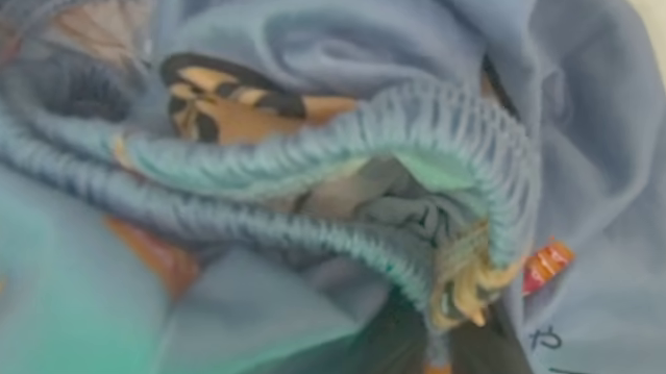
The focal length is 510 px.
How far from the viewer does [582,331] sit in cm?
10.8

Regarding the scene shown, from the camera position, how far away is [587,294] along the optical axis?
103 mm

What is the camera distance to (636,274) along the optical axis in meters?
0.100

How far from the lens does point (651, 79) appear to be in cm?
9.1

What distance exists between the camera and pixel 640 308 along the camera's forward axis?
4.06 inches

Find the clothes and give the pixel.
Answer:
[371,16]

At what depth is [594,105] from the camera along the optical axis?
0.096m

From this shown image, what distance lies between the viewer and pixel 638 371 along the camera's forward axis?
10.8 centimetres

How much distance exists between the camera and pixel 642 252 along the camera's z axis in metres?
0.100
